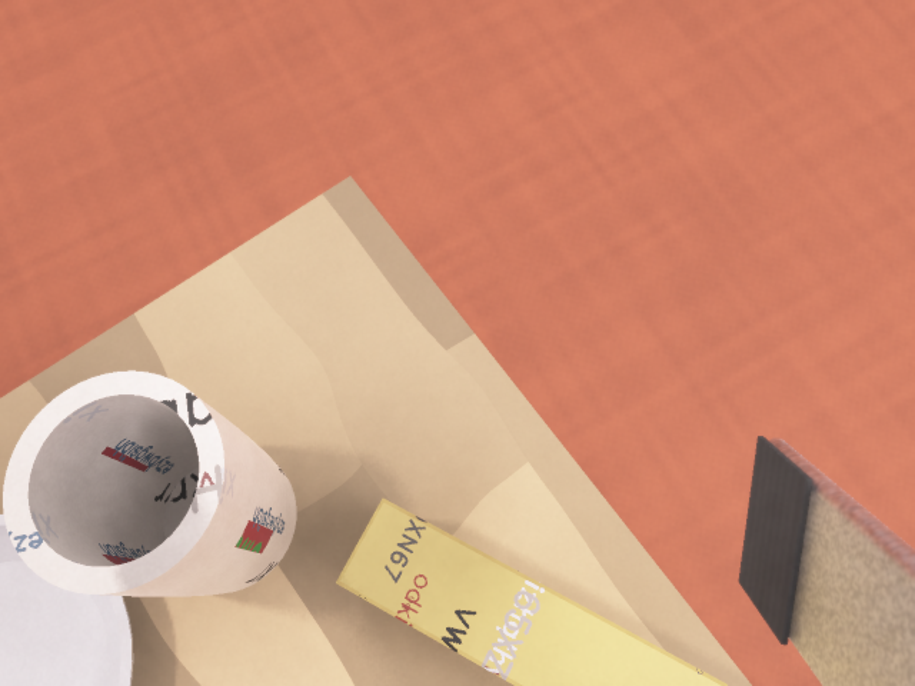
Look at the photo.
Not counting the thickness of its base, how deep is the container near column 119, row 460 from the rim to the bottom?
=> 0.057 m
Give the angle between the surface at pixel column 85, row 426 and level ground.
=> 90 degrees
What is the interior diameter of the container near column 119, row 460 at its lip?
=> 0.031 m
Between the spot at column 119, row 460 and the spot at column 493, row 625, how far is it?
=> 0.086 m
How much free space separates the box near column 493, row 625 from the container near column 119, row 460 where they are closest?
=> 0.019 m
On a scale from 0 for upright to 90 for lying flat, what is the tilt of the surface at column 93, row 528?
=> 1 degree
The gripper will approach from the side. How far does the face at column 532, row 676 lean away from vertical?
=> 90 degrees
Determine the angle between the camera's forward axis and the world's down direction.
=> 19 degrees
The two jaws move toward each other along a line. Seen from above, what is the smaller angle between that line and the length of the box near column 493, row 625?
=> 26 degrees
